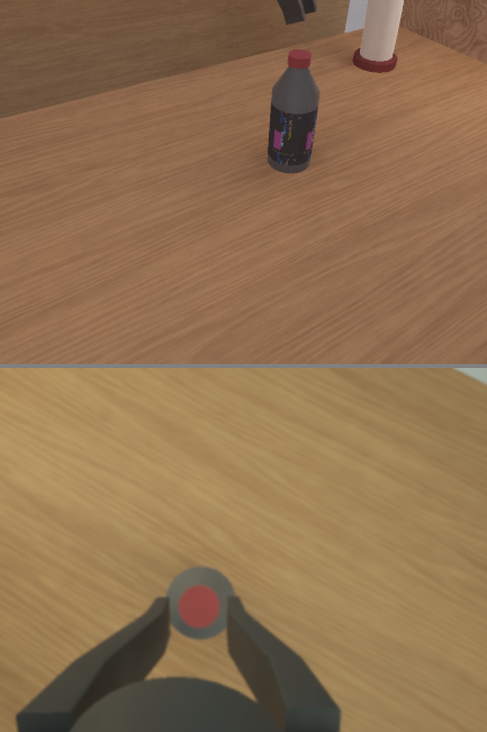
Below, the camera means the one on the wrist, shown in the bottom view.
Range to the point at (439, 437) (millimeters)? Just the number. 449
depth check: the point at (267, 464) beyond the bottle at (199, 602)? yep
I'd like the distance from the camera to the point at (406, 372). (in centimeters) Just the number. 45.8
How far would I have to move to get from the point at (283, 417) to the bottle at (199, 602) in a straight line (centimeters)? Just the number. 34.4
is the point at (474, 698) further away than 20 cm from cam yep
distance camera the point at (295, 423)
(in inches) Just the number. 16.5
